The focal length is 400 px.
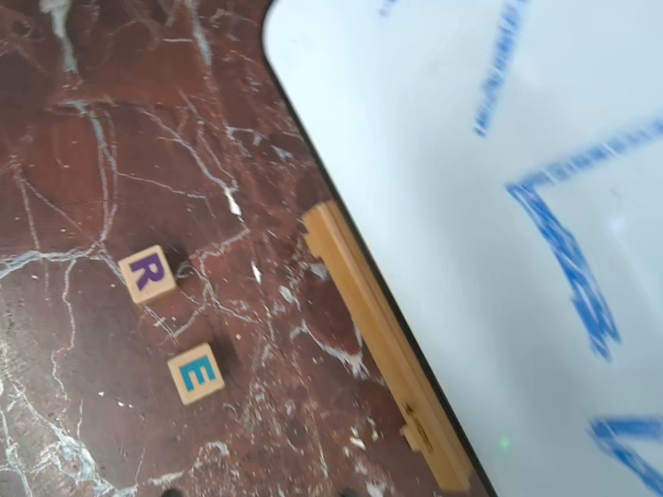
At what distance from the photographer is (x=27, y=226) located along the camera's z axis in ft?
0.827

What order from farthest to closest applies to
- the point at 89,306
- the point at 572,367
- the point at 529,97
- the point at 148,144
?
the point at 148,144 → the point at 89,306 → the point at 572,367 → the point at 529,97

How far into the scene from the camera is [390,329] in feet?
0.864

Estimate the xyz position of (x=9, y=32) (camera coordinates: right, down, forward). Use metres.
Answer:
(-0.241, -0.152, 0.272)

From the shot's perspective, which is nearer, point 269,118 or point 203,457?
point 203,457

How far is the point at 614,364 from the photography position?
211mm

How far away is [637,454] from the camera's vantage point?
0.217 m

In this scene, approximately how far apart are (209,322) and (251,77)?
0.615 feet

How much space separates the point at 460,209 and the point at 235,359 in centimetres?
17.5

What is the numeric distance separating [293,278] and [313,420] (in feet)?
0.333

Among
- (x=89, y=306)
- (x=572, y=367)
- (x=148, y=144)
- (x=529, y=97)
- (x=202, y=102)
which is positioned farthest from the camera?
(x=202, y=102)

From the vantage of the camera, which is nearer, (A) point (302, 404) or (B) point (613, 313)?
(B) point (613, 313)

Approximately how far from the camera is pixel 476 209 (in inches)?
8.95

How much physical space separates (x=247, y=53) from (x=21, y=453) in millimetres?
325

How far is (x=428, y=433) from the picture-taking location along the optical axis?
0.261m

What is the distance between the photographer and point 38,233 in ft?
0.833

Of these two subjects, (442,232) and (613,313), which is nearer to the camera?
(613,313)

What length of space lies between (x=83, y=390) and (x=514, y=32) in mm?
309

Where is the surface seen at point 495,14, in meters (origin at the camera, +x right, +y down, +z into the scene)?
(0.068, -0.094, 0.198)

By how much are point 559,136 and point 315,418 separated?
0.219 m

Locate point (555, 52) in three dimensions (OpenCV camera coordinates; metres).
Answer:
(0.089, -0.074, 0.190)

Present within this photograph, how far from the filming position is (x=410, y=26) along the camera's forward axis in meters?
0.219

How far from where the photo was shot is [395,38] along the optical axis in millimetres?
225
